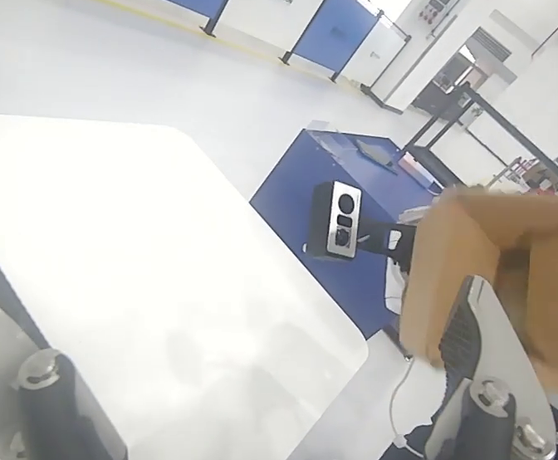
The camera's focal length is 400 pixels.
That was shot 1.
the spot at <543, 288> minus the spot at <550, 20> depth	-578 cm.
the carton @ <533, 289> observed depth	17 cm.
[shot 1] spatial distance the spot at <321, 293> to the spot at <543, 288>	56 cm.
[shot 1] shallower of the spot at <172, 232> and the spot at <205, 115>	The spot at <172, 232>.
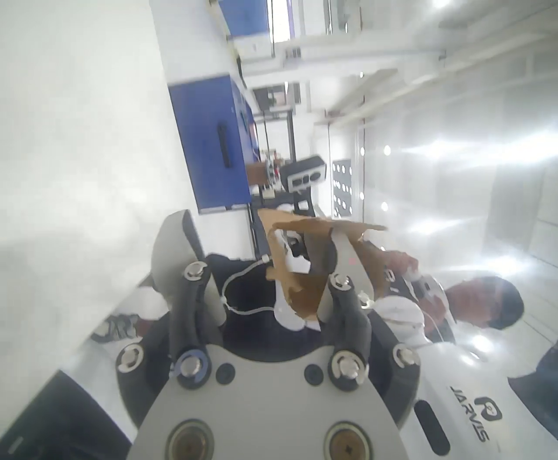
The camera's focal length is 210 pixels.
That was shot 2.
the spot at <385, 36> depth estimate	426 cm.
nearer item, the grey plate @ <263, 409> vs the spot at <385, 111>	The grey plate @ <263, 409>.
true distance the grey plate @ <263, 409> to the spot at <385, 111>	745 cm.
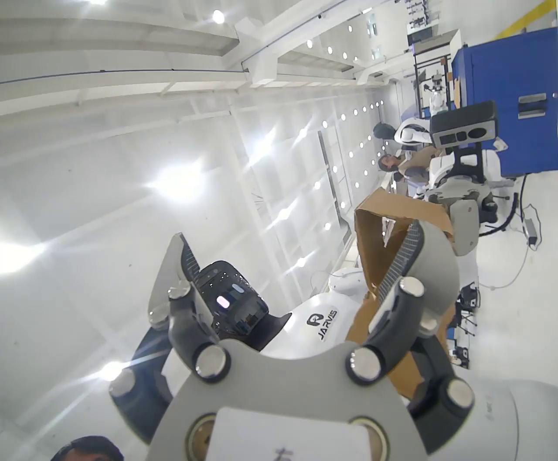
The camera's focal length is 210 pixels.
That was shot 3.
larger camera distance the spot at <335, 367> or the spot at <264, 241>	The spot at <264, 241>.
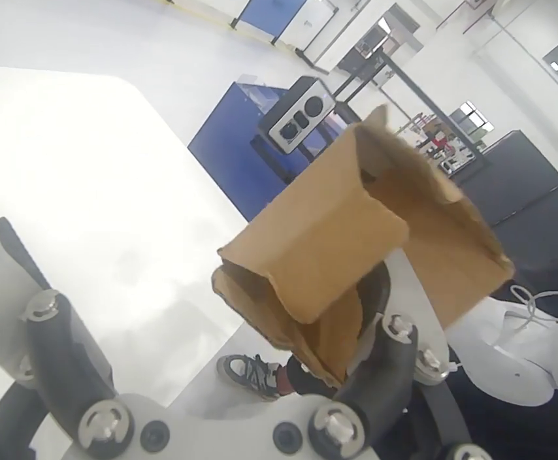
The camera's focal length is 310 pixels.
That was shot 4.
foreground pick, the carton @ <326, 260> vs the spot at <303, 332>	The carton @ <326, 260>.
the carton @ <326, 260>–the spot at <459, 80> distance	754 cm.
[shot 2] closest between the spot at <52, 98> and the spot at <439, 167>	The spot at <52, 98>.
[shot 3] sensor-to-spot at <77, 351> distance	236 cm.
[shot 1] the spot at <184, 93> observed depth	276 cm.
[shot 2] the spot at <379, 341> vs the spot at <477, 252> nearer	The spot at <379, 341>.
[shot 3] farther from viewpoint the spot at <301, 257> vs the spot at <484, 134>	The spot at <301, 257>.
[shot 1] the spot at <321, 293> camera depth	72 cm.
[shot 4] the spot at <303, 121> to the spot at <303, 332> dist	20 cm.
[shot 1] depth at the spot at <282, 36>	452 cm.
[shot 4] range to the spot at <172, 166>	62 cm.
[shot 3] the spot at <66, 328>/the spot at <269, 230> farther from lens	The spot at <269, 230>.
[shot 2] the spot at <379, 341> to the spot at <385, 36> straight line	650 cm.
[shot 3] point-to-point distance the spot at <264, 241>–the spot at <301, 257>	115 cm.
